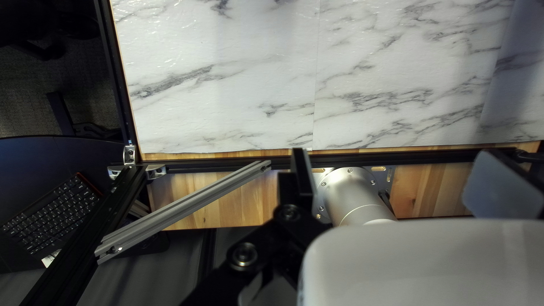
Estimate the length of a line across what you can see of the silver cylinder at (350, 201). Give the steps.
Real span: about 9.2 cm
Opposite edges: (328, 213), (377, 189)
Apparent span = sqrt((377 - 328)^2 + (213 - 189)^2) = 55 px
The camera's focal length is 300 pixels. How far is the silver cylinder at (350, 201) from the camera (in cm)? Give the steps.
Distance = focal length * real span / apparent span = 300 * 9.2 / 55 = 50.2 cm
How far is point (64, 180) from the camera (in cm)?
74.5
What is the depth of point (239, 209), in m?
0.602
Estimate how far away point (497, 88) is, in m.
0.527
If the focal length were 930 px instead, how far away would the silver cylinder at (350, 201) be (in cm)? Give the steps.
Distance = focal length * real span / apparent span = 930 * 9.2 / 55 = 155.6 cm
